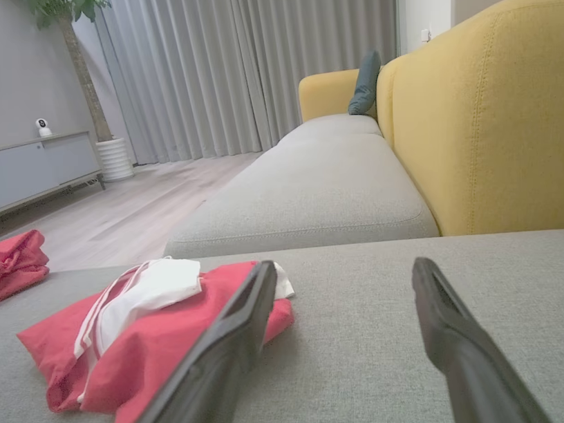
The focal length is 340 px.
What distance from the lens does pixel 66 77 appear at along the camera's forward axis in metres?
3.443

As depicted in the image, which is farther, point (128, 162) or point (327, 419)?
point (128, 162)

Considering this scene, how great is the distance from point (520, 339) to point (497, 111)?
371 mm

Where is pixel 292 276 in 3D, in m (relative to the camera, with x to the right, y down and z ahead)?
(0.012, 0.074, 0.385)

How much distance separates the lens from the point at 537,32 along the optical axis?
428 millimetres

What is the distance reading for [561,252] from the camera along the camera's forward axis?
0.332 meters

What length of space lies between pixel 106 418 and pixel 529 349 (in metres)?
0.309

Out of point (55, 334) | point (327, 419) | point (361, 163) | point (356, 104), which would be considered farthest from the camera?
point (356, 104)

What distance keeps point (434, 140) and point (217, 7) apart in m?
3.590

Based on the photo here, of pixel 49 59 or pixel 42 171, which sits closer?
pixel 42 171

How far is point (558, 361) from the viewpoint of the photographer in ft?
0.653

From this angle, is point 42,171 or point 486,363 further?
point 42,171

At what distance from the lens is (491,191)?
0.503 meters

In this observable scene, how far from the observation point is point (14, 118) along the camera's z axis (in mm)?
2916

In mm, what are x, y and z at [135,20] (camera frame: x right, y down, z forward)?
(-1442, -1910, 3831)

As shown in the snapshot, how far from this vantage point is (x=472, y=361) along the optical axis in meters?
0.063

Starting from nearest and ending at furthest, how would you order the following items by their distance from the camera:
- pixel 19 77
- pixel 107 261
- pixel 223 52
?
1. pixel 107 261
2. pixel 19 77
3. pixel 223 52

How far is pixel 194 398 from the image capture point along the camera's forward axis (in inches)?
2.57

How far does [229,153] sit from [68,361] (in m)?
3.913

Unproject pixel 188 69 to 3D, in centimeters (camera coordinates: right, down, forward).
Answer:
(-94.9, -146.7, 387.7)

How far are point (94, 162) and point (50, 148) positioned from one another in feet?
1.478

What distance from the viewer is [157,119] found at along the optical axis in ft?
13.546

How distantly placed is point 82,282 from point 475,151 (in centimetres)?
60.2
